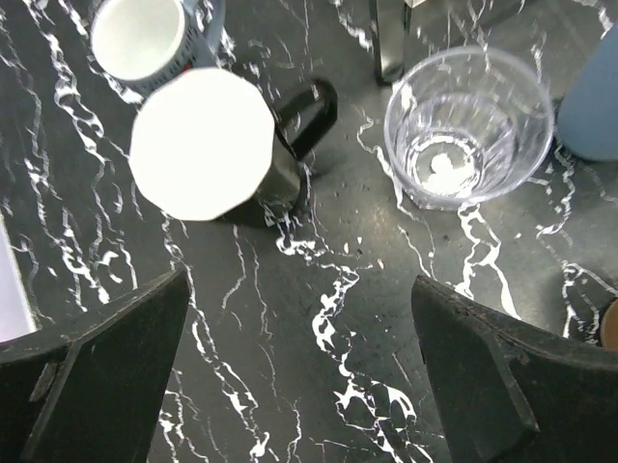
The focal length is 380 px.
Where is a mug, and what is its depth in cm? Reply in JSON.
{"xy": [147, 40], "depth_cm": 24.8}
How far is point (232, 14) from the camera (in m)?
0.335
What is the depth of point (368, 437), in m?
0.276
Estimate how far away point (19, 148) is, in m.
0.374
